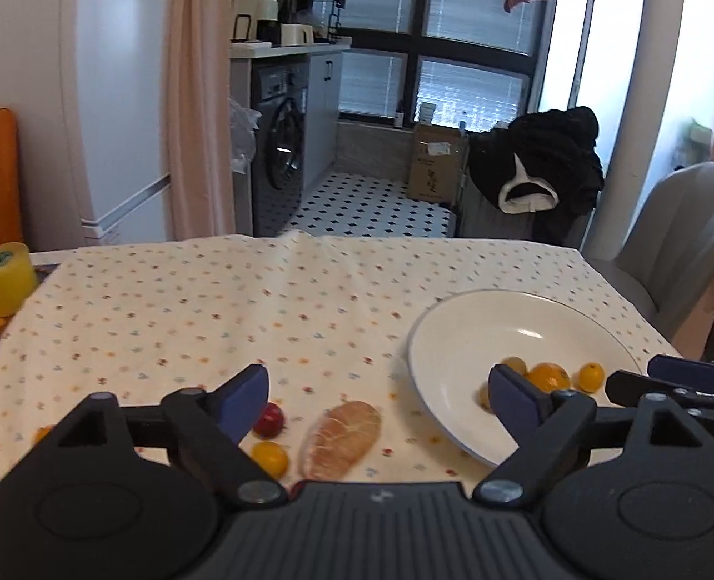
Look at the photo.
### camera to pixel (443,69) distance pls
243.3 cm

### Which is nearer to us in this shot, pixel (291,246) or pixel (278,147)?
pixel (291,246)

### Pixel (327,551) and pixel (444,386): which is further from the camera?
pixel (444,386)

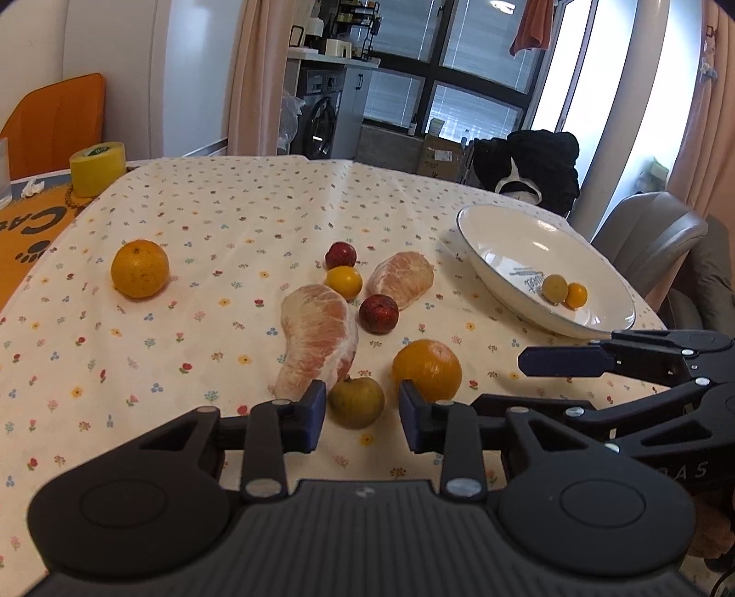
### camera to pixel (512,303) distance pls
25.3 cm

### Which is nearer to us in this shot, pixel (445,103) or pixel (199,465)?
pixel (199,465)

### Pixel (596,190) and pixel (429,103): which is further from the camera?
pixel (429,103)

